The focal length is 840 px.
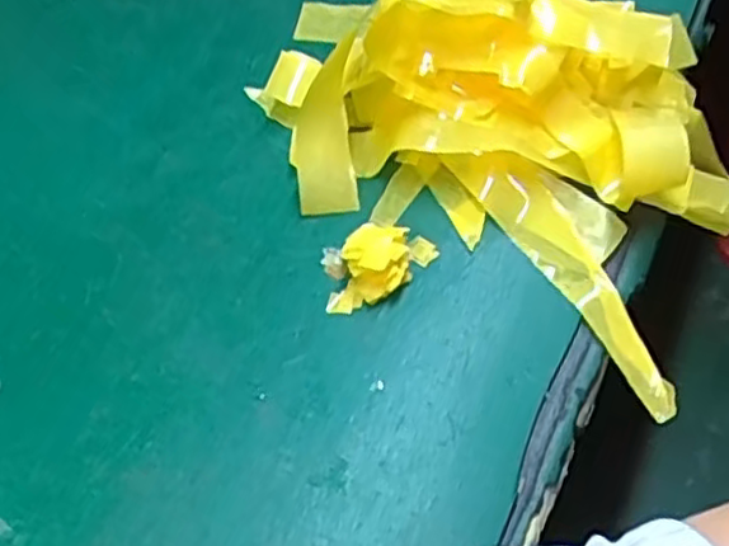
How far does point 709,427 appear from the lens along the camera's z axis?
1054 millimetres

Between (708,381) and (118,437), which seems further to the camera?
(708,381)

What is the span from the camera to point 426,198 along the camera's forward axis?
40.6 cm

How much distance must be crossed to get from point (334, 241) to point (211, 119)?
103mm

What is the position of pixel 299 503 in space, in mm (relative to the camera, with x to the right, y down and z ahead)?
(-25, 89, 325)

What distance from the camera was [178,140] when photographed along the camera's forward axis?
0.431 metres

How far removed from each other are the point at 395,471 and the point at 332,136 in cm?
16.3

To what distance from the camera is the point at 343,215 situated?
1.306 feet

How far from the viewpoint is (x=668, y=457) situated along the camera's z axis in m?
1.043

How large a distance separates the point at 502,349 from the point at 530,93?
112mm

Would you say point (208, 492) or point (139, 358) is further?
point (139, 358)

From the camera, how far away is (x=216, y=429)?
0.346 m

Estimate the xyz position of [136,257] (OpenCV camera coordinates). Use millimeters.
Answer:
(-107, -7, 394)

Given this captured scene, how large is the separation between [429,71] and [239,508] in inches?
8.18

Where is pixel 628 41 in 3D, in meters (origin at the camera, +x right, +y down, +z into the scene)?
(0.115, -0.101, 0.365)

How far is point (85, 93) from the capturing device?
0.457 meters

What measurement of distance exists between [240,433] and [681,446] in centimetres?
85.0

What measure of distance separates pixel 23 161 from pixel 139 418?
16.5 cm

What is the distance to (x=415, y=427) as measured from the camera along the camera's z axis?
0.340 m

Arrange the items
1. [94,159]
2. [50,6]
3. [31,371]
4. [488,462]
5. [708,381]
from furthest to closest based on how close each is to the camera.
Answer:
[708,381], [50,6], [94,159], [31,371], [488,462]

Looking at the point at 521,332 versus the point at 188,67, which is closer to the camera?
the point at 521,332

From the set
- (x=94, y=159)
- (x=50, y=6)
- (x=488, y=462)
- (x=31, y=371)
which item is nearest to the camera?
(x=488, y=462)

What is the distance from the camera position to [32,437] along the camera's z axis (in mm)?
348
